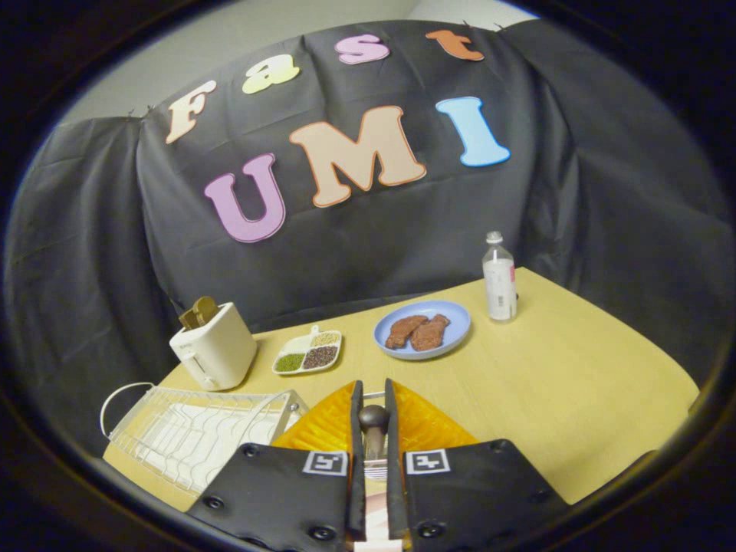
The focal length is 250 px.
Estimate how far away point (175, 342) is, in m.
0.408
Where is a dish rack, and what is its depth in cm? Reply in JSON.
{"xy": [202, 420], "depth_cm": 34.3}
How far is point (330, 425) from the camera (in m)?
0.093
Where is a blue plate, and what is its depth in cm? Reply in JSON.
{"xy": [450, 309], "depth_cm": 54.1}
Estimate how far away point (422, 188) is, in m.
0.719
